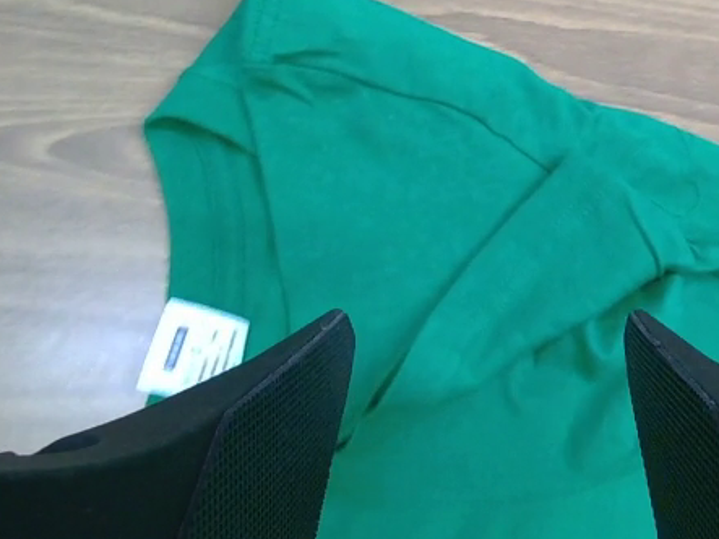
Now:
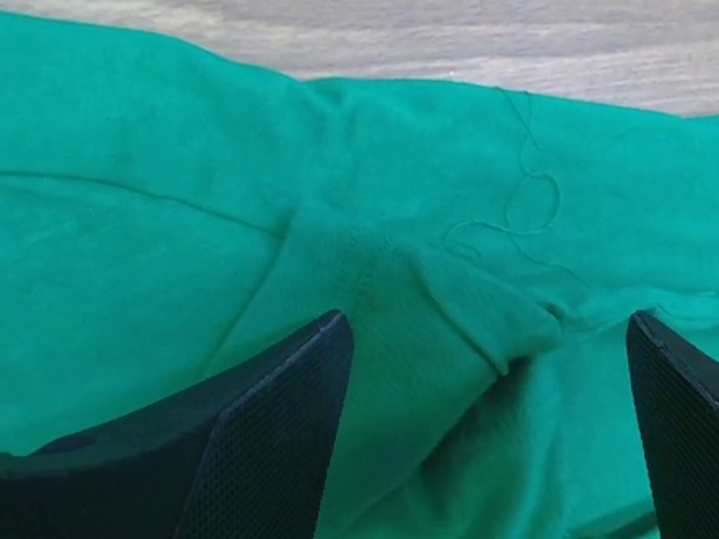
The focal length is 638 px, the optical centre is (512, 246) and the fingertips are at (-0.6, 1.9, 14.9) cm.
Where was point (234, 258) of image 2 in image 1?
[525, 174]
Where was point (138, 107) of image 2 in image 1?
[499, 87]
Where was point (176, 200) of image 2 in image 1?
[504, 138]
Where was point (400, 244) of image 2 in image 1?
[619, 181]
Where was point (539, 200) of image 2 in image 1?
[687, 197]
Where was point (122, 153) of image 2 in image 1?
[488, 107]
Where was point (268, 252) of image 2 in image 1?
[541, 176]
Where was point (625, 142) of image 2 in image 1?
out of view
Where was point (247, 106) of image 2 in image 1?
[547, 100]
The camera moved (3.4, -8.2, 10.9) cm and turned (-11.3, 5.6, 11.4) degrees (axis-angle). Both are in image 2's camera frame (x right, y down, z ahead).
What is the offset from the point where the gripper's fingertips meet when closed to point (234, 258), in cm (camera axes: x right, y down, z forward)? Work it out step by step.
In image 1: (525, 174)
Lens distortion: small
With the camera's turn undone = (525, 174) rotated by (11.3, -5.6, -11.4) degrees = (434, 47)
Parallax in y = 47 - 258 = -211 px
Pixels from centre = 47 - 246 = -199 px
Depth = (focal length × move down - pixels from centre × move ahead) / parallax = (638 × (-8.2) - (-199) × 10.9) / (-211) = (-5231.6 - (-2169.1)) / (-211) = -3062.5 / (-211) = 14.5 cm
Right of the camera = (x - centre x) × depth / focal length = (234 - 512) × 14.5 / 638 = -6.3 cm
Down from the camera = (y - centre y) × depth / focal length = (258 - 246) × 14.5 / 638 = 0.3 cm
From the fingertips = (right, down, depth) - fingertips = (-6.3, 0.3, 14.5) - (-0.6, 1.9, 14.9) = (-5.7, -1.6, -0.4) cm
Between the fingers? no
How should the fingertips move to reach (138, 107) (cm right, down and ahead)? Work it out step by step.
In image 1: (499, 87)
Lens distortion: small
With the camera's turn undone = (499, 87) rotated by (11.3, -5.6, -11.4) degrees = (386, -44)
Parallax in x = 386 - 138 = 248 px
Pixels from centre = 386 - 512 = -126 px
Depth = (focal length × move right - pixels from centre × move ahead) / parallax = (638 × 3.4 - (-126) × 10.9) / 248 = (2169.2 - (-1373.4)) / 248 = 3542.6 / 248 = 14.3 cm
Right of the camera = (x - centre x) × depth / focal length = (138 - 512) × 14.3 / 638 = -8.4 cm
Down from the camera = (y - centre y) × depth / focal length = (107 - 246) × 14.3 / 638 = -3.1 cm
From the fingertips = (right, down, depth) - fingertips = (-8.4, -3.1, 14.3) - (-0.6, 1.9, 14.9) = (-7.8, -5.0, -0.6) cm
Between the fingers? no
